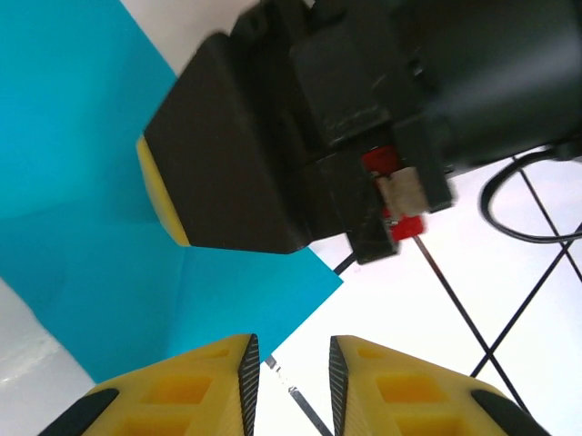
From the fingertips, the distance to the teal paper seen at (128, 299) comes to eight centimetres.
